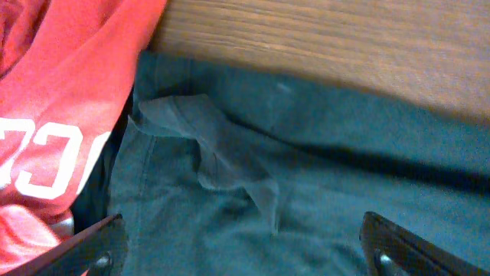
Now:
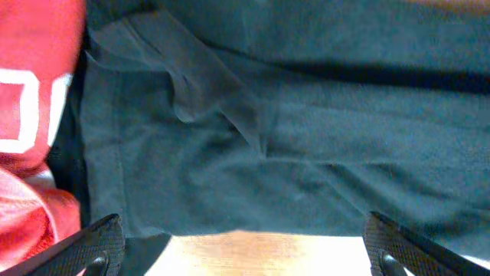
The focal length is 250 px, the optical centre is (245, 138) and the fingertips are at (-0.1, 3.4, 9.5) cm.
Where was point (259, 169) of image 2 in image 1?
[268, 238]
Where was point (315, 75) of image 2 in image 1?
[329, 159]
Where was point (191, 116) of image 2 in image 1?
[213, 186]
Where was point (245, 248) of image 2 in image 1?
out of view
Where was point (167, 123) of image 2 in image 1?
[189, 187]
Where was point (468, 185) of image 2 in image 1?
out of view
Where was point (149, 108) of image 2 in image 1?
[175, 171]
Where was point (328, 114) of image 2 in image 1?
[338, 197]
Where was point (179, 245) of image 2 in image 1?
out of view
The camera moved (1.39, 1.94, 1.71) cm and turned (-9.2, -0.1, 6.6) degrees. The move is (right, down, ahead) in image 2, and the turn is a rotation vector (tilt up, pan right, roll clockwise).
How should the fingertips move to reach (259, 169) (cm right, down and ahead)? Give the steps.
Match in image 1: (268, 238)
Lens distortion: small
Without the rotation = (268, 238) rotated by (9.2, 0.1, -6.6) degrees = (276, 191)
Shift in y = 191 - 169 = 22 px
Pixels from centre = 191 - 138 = 53 px
Depth = (focal length * move down - pixels from centre * move ahead) / shift = (250 * 1.94 - 53 * 1.71) / 22 = (485 - 90.63) / 22 = 394.37 / 22 = 17.9 cm
Right of the camera = (x - centre x) * depth / focal length = (259 - 245) * 17.9 / 250 = 1.0 cm
Down from the camera = (y - centre y) * depth / focal length = (169 - 138) * 17.9 / 250 = 2.2 cm
Offset = (right, down, depth) - fingertips = (1.0, 2.2, 17.9) - (-0.1, 3.4, 9.5) = (1.1, -1.2, 8.4) cm
Between the fingers? no
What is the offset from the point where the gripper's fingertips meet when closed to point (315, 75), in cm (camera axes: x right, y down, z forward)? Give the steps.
Match in image 1: (329, 159)
Lens distortion: small
Without the rotation = (329, 159) rotated by (9.2, 0.1, -6.6) degrees = (329, 109)
Shift in y = 109 - 75 = 34 px
Pixels from centre = 109 - 138 = -29 px
Depth = (focal length * move down - pixels from centre * move ahead) / shift = (250 * 1.94 - (-29) * 1.71) / 34 = (485 - (-49.59)) / 34 = 534.59 / 34 = 15.7 cm
Right of the camera = (x - centre x) * depth / focal length = (315 - 245) * 15.7 / 250 = 4.4 cm
Down from the camera = (y - centre y) * depth / focal length = (75 - 138) * 15.7 / 250 = -4.0 cm
Offset = (right, down, depth) - fingertips = (4.4, -4.0, 15.7) - (-0.1, 3.4, 9.5) = (4.5, -7.4, 6.2) cm
Between the fingers? no
